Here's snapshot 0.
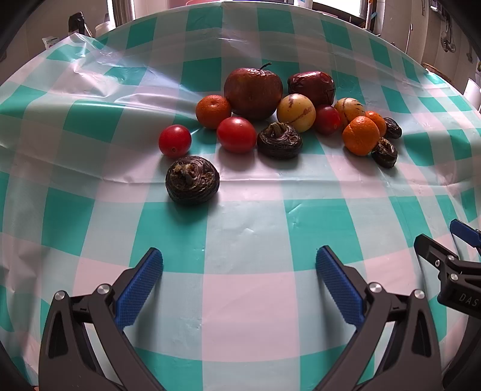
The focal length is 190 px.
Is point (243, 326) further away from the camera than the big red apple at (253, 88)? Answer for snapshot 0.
No
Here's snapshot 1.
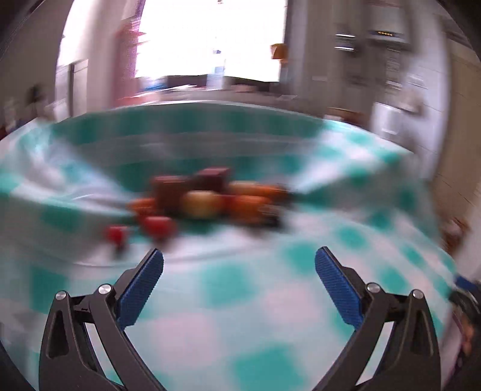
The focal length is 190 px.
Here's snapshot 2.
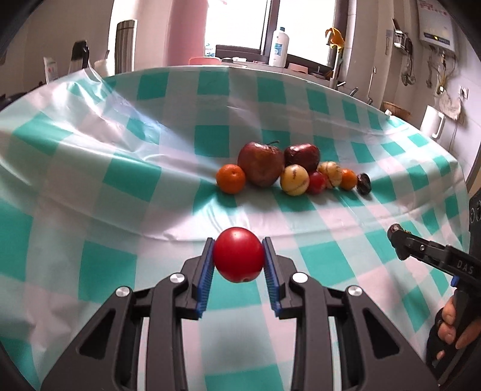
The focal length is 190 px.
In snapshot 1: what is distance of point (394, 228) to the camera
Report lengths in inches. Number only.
10.7
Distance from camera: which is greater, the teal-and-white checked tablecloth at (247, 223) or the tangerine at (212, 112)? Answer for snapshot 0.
tangerine
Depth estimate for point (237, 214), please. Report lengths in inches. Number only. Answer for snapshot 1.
10.7
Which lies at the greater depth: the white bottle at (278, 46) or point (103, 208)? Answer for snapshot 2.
white bottle at (278, 46)
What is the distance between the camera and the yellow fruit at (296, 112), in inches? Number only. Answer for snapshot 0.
6.6
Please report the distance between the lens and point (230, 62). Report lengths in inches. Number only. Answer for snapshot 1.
32.0
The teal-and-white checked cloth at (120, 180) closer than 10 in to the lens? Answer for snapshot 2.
Yes
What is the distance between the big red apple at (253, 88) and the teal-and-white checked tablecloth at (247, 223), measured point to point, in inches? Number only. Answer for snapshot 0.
5.2
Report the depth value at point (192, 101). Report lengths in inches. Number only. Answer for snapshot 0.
8.1
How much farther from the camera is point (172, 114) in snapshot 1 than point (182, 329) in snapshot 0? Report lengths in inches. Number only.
8.8
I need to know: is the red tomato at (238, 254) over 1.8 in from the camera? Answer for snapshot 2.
Yes
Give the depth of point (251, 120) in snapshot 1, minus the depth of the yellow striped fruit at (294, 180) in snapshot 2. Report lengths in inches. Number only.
5.1
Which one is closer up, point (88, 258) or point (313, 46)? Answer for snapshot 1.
point (88, 258)
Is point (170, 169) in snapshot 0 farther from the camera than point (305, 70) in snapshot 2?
No
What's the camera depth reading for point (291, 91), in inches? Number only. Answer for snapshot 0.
7.5
